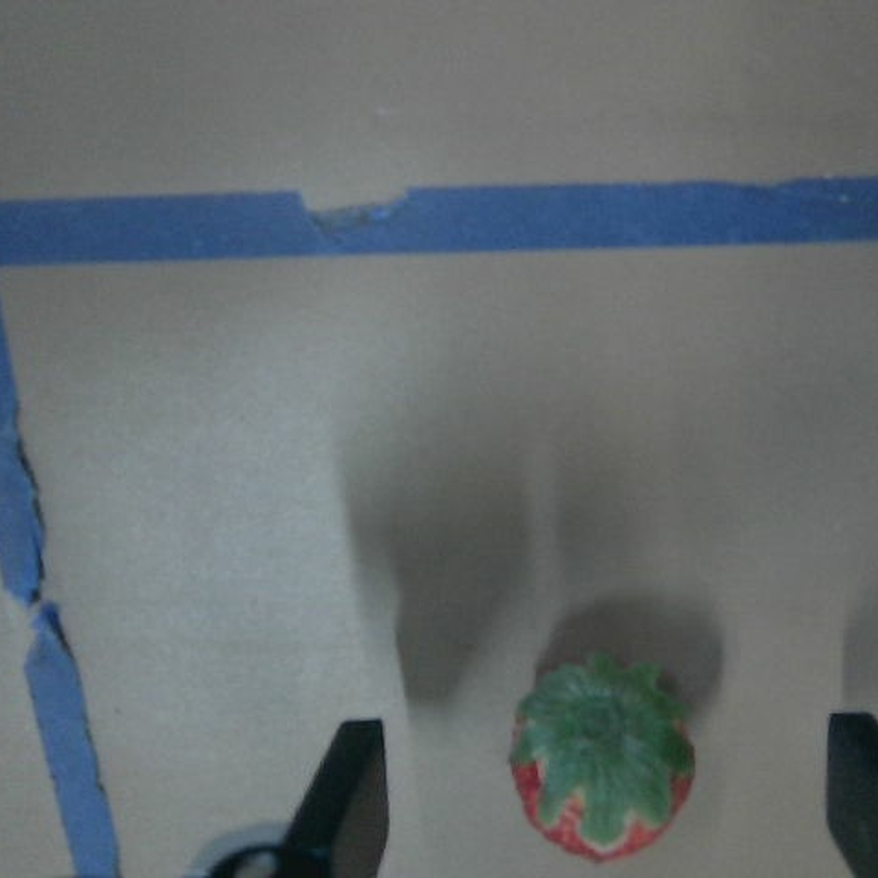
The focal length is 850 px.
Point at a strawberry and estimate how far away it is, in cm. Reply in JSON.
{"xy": [602, 754], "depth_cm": 13.6}
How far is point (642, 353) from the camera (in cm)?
13.9
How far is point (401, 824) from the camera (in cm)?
16.7
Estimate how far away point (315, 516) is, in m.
0.15
